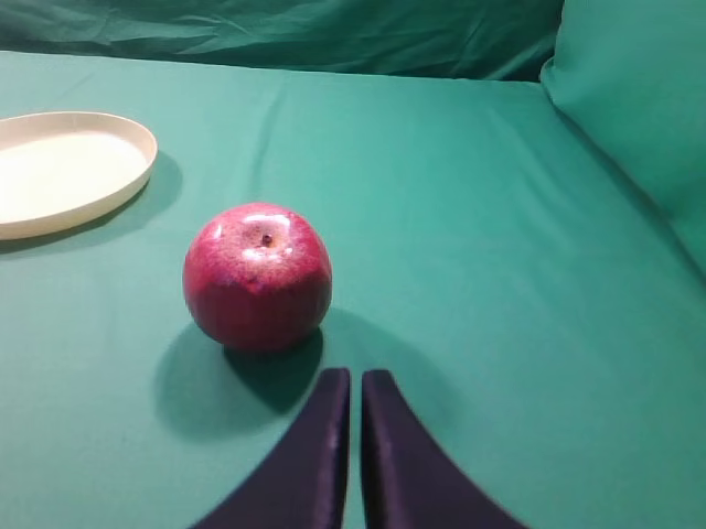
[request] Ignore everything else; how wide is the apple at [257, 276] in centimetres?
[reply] 7.6
